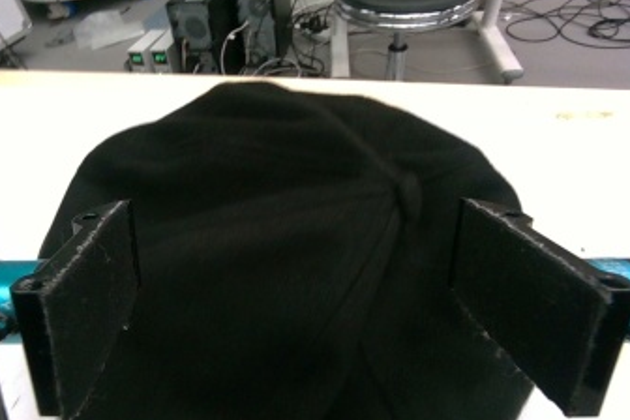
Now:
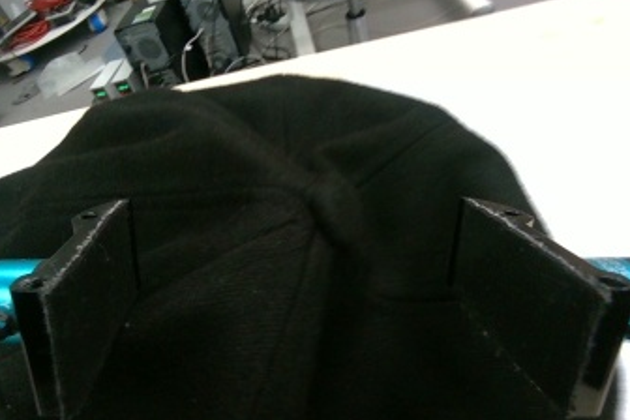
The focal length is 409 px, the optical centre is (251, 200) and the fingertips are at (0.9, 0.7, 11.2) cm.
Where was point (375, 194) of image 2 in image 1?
[420, 196]
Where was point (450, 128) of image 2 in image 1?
[483, 166]
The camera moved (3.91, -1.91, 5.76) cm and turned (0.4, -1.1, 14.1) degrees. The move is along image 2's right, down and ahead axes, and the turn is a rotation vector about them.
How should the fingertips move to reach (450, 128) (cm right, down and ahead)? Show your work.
Match in image 1: (483, 166)
Lens distortion: small, but the shift is too small to rely on once the turn is undone
Depth by eye: about 13.9 cm
Right of the camera = (x - centre x) * depth / focal length = (450 - 251) * 13.9 / 409 = 6.8 cm
Down from the camera = (y - centre y) * depth / focal length = (128 - 200) * 13.9 / 409 = -2.4 cm
Offset = (right, down, depth) - fingertips = (6.8, -2.4, 13.9) - (0.9, 0.7, 11.2) = (5.9, -3.1, 2.7) cm
Is that point where the fingertips would close? no
